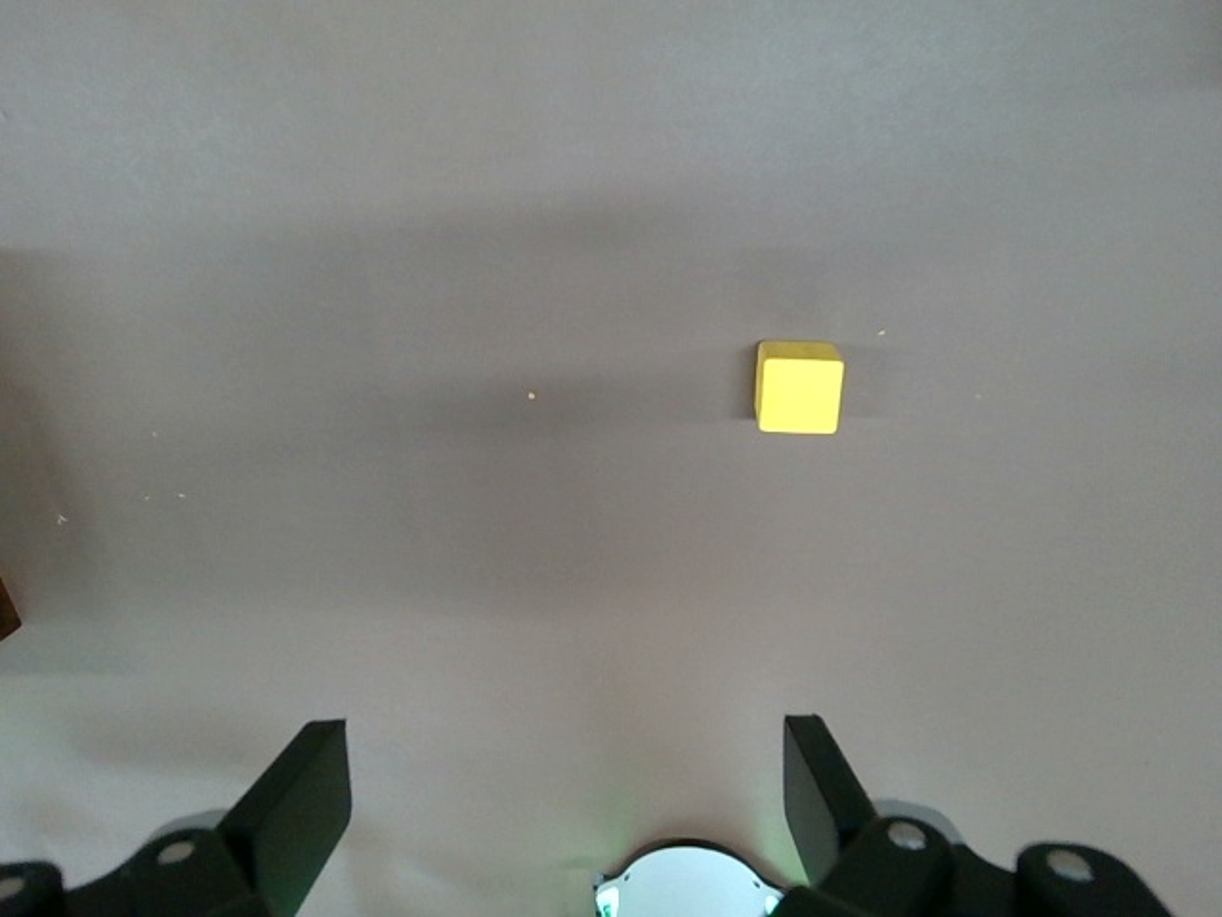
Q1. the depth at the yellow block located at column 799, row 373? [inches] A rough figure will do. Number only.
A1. 18

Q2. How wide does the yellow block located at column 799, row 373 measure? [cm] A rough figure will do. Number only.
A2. 5

